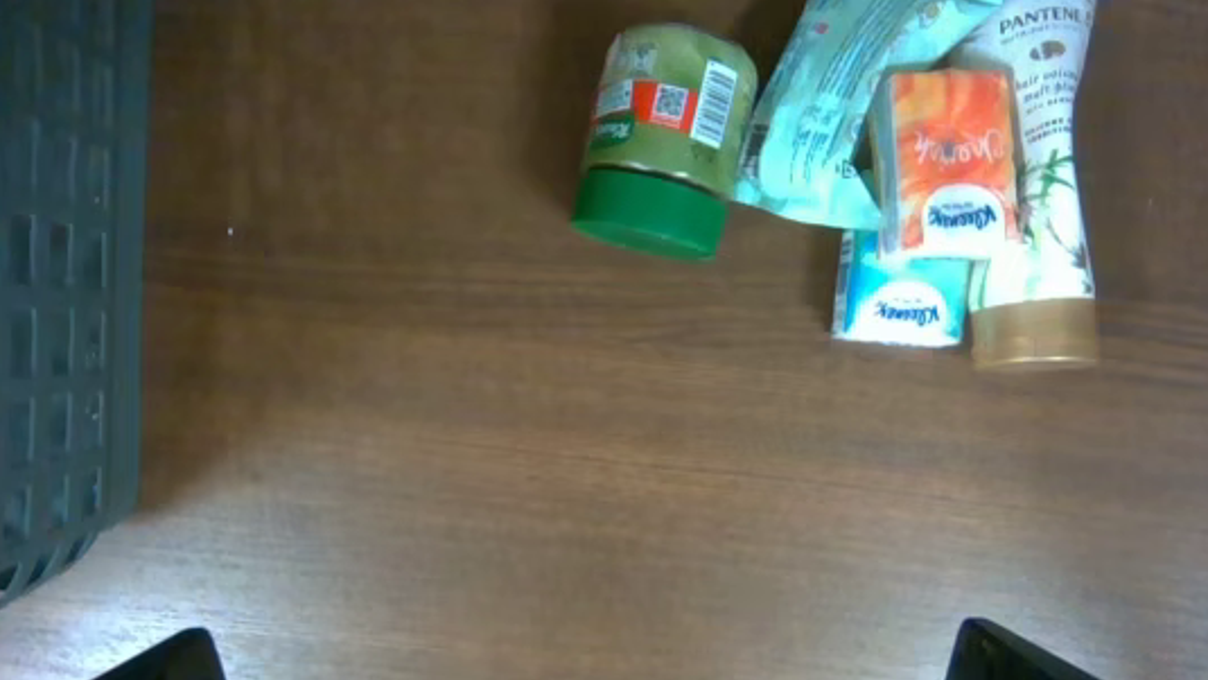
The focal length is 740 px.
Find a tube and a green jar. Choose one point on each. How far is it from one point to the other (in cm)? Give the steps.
Tube: pixel (1033, 290), depth ≈ 30.7 cm
Green jar: pixel (676, 84), depth ≈ 29.5 cm
Difference across the image ≈ 17.2 cm
Depth difference = 30.7 - 29.5 = 1.2 cm
Distance = √(difference across the image² + depth difference²) = √(17.2² + 1.2²) = 17.2 cm
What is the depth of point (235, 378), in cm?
38.4
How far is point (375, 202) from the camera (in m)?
0.37
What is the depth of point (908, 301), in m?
0.33
